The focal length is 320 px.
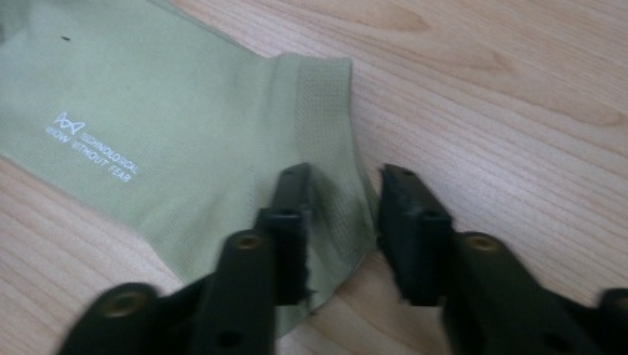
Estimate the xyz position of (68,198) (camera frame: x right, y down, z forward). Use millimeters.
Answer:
(-96, 9, 125)

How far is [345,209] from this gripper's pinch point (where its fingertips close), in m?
0.015

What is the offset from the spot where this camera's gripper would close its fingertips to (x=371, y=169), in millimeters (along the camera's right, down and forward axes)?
(12, -9, 7)

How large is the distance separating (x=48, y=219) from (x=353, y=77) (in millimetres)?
132

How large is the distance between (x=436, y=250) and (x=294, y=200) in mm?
35

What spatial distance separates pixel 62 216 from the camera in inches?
4.88

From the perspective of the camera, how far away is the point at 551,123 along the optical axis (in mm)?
127

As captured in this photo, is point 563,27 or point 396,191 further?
point 563,27

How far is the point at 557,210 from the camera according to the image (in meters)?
0.121

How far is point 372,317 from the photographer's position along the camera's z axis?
0.379 feet

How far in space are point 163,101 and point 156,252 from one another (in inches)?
2.37

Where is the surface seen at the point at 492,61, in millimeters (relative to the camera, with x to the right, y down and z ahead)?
(74, -48, 132)

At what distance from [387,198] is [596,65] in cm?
11.5

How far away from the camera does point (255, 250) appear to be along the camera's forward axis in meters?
0.068

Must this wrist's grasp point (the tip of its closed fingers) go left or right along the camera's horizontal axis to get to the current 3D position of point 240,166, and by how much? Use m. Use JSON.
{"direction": "left", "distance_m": 0.036}

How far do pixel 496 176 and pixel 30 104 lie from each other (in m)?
0.190

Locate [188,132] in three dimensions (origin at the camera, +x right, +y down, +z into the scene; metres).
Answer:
(-0.050, -0.018, 0.128)

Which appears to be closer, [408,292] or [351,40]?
[408,292]

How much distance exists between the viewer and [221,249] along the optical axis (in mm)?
68

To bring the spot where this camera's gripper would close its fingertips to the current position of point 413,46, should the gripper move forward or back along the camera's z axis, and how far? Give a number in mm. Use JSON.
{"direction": "forward", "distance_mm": 21}

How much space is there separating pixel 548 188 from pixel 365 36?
3.71 inches

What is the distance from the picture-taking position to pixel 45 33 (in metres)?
0.133

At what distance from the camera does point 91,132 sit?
12.9 centimetres

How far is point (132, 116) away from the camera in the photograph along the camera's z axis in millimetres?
130
